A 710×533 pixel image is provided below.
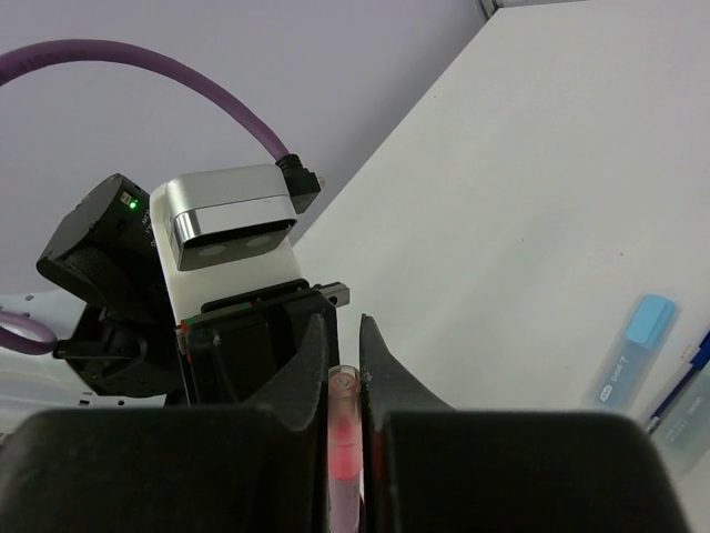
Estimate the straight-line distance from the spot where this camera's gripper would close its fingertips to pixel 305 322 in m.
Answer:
0.037

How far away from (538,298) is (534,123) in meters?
0.250

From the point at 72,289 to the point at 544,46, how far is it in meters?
0.656

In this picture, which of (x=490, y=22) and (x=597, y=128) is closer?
(x=597, y=128)

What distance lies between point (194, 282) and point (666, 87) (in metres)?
0.522

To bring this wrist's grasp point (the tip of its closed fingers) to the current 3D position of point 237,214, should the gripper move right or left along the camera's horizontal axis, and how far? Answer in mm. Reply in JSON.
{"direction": "left", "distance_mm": 37}

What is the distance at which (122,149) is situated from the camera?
1.937 feet

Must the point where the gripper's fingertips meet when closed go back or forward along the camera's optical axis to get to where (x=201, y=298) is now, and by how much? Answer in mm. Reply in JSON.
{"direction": "forward", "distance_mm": 30}

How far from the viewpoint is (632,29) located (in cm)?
52.9

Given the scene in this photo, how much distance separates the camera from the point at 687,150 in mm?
404

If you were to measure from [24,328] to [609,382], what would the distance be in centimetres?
41.5

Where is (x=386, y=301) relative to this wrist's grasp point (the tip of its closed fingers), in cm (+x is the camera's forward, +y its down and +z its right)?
(37.9, 2.0, 4.3)

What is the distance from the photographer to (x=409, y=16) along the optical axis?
72.0 centimetres

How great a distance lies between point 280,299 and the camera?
0.185 m

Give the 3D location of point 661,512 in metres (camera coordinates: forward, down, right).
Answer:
(0.030, 0.017, 0.022)

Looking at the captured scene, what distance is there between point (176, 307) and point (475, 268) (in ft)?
1.197

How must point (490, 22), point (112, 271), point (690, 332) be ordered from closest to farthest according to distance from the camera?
point (112, 271) → point (690, 332) → point (490, 22)

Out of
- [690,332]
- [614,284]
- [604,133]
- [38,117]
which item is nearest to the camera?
[690,332]

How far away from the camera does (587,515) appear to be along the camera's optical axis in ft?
0.098

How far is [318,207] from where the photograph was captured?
77.2 cm

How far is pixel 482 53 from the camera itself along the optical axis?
693 millimetres

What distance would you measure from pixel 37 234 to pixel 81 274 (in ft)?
1.550

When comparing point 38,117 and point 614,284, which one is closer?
point 614,284

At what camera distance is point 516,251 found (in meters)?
0.456

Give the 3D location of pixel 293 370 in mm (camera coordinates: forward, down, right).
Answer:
(99, 23, -14)

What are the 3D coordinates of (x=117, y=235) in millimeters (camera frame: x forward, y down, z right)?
(212, -16, -116)

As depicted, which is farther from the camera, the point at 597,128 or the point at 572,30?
the point at 572,30
